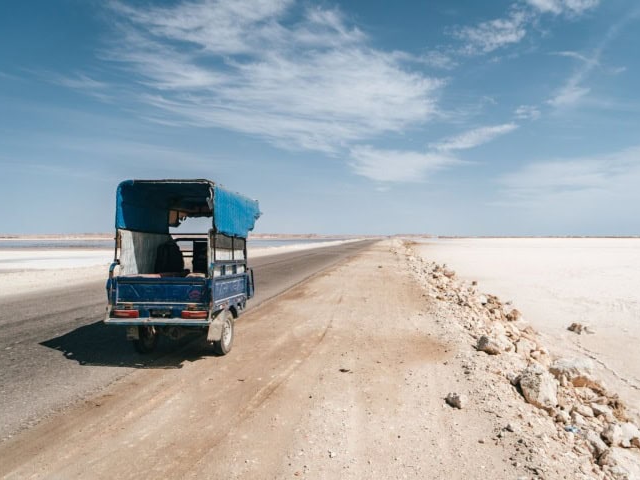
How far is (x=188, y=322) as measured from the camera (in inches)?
338

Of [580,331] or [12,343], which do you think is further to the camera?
[580,331]

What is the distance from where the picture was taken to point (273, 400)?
6837 mm

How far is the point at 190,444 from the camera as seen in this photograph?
214 inches

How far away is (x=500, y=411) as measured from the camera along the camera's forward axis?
6327mm

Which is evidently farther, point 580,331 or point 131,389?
point 580,331

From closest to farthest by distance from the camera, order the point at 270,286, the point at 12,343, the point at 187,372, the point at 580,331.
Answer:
the point at 187,372 → the point at 12,343 → the point at 580,331 → the point at 270,286

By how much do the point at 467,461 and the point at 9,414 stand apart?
649 centimetres

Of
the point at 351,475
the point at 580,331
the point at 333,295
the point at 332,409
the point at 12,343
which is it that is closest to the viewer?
the point at 351,475

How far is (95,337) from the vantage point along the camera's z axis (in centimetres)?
1097

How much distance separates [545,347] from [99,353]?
12294mm

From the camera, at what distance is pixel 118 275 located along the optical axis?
9700 mm

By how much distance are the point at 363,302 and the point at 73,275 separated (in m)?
19.0

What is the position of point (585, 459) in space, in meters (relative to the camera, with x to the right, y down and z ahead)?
(3.33, 2.76, 5.22)

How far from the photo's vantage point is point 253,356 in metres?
9.38

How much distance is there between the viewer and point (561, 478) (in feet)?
15.3

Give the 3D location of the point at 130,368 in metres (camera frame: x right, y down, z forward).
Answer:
(-3.77, 2.56, 8.57)

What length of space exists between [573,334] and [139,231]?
14181 mm

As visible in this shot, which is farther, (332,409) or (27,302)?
(27,302)

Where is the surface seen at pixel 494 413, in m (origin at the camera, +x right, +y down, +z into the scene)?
(2.61, 2.60, 6.28)

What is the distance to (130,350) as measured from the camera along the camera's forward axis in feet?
32.3

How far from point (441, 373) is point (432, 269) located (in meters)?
24.5

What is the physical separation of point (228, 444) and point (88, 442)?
1.77 metres
